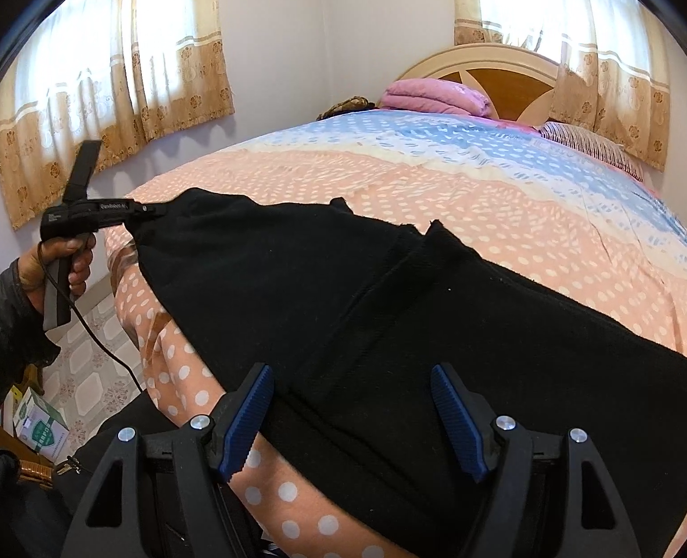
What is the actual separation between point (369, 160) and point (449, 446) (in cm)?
45.2

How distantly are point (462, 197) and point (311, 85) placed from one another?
2.162 m

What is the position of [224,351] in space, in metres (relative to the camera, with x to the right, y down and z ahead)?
(-0.071, 0.042, 0.149)

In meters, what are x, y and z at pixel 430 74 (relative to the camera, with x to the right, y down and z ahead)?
(0.566, -1.385, 1.406)

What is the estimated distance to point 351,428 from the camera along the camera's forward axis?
10.0 cm

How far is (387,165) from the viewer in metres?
0.421

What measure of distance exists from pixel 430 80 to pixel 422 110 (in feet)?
0.703

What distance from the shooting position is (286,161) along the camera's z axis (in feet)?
1.611

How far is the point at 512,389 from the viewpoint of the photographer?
0.096 meters

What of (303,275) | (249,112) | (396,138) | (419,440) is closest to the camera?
(419,440)

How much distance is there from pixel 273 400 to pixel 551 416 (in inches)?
5.05

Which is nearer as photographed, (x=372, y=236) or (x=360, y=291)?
(x=360, y=291)

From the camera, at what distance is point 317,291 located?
0.163m

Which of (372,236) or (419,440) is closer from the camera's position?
(419,440)

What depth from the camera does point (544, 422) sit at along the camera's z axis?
0.082 meters

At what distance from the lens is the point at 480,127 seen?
2.794 feet

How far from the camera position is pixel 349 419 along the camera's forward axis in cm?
10.3

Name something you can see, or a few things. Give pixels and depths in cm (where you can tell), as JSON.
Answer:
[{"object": "folded pink blanket", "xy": [437, 95], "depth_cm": 115.3}, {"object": "striped pillow", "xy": [589, 147]}, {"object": "headboard", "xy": [504, 62]}, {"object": "dark bag", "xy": [43, 500]}, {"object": "cardboard box", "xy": [39, 429]}]
